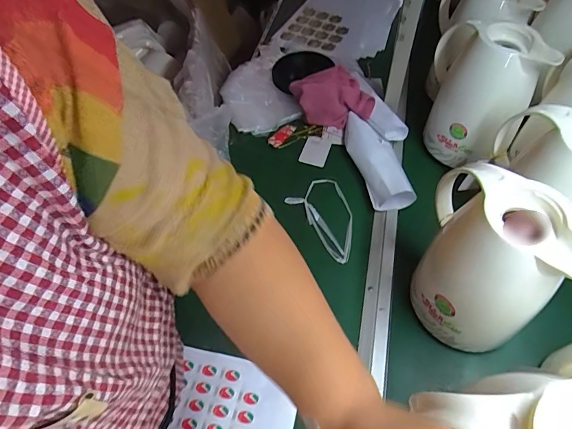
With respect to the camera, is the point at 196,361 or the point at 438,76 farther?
the point at 438,76

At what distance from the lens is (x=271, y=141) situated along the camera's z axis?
77.1 cm

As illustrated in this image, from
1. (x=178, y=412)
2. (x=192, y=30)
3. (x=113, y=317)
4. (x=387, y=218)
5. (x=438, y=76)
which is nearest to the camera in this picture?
(x=113, y=317)

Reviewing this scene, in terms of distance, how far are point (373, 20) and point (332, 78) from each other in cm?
42.4

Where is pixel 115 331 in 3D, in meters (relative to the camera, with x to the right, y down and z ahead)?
(-0.119, 0.082, 0.287)

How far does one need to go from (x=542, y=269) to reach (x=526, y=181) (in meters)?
0.103

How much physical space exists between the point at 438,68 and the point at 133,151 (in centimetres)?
66.7

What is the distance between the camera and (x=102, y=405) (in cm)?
25.4

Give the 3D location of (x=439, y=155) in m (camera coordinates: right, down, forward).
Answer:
(0.295, -0.113, 0.715)

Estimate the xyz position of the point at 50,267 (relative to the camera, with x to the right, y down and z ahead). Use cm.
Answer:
(-13.0, 2.9, 22.9)

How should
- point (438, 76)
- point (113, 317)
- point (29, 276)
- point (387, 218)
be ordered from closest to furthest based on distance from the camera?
point (29, 276) < point (113, 317) < point (387, 218) < point (438, 76)

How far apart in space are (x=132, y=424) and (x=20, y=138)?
264 mm

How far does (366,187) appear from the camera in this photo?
682 millimetres

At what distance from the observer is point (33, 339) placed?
0.228 m

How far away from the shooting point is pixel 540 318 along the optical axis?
608mm

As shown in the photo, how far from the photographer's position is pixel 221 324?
0.345 m

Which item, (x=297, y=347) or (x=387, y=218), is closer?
(x=297, y=347)

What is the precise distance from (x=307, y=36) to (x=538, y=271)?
0.809 metres

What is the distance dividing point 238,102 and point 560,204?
0.625 metres

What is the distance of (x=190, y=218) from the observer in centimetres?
29.6

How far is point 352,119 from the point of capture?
0.767 metres

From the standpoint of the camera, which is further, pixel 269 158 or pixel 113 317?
pixel 269 158

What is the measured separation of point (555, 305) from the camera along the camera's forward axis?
0.599 metres
